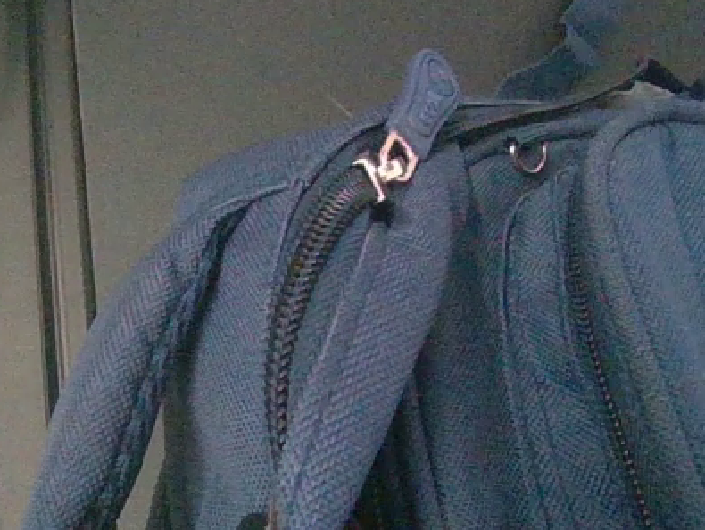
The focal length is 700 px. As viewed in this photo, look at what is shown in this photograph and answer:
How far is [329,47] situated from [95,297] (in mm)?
158

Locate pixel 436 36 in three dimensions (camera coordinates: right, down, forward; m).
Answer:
(0.039, -0.108, 0.344)

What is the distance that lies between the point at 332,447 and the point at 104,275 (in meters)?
0.217

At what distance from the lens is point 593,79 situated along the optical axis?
34.8cm

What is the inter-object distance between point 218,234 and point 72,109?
21.7 centimetres

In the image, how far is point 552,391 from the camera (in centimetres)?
13.3

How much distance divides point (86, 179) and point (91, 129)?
0.024m

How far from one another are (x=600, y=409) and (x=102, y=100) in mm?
255

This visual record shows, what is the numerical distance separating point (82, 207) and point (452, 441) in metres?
0.221

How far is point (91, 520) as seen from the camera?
9.9 centimetres

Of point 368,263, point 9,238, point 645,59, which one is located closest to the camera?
point 368,263

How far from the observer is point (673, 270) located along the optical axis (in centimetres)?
14.5

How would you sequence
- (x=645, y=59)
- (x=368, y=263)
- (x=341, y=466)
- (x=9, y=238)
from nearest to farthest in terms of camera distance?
(x=341, y=466), (x=368, y=263), (x=9, y=238), (x=645, y=59)

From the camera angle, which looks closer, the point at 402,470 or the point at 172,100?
the point at 402,470

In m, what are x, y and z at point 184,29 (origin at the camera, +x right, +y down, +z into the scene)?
(-0.078, -0.110, 0.325)

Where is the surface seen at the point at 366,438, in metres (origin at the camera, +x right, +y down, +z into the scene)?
(0.002, 0.022, 0.090)

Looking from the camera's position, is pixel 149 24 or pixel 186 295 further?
pixel 149 24

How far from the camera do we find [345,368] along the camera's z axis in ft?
0.309

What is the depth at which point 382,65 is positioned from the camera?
334 mm

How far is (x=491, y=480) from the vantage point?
4.71 inches

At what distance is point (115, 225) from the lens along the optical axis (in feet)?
0.941

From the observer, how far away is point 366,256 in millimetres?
108

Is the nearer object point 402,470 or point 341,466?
point 341,466
